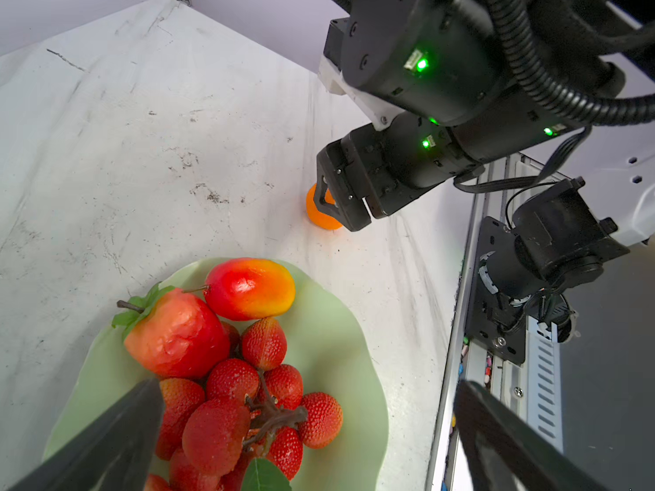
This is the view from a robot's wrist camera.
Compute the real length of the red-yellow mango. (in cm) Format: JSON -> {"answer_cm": 7.3}
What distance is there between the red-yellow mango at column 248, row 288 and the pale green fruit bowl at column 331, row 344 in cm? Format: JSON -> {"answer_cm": 9.7}
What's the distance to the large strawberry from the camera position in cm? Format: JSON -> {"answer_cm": 20.5}
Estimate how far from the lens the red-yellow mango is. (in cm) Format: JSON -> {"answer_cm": 22.4}
